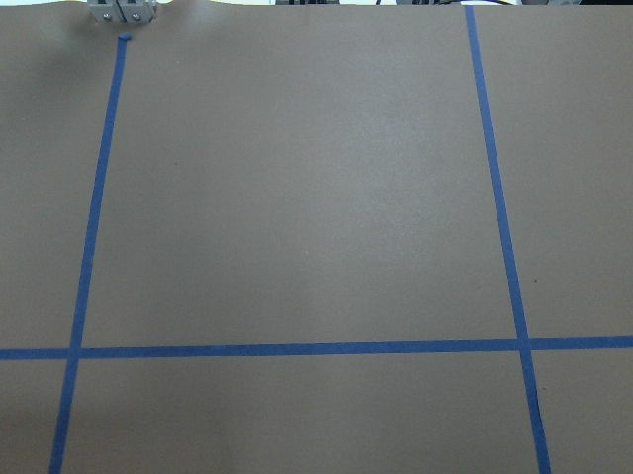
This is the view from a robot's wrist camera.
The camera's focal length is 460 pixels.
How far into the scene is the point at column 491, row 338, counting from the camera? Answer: 40.5 centimeters
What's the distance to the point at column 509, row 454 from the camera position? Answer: 37.2 centimeters
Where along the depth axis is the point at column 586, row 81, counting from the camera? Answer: 50.8 centimeters
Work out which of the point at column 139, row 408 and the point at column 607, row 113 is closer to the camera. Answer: the point at column 139, row 408
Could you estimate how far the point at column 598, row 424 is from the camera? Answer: 38.1 centimeters
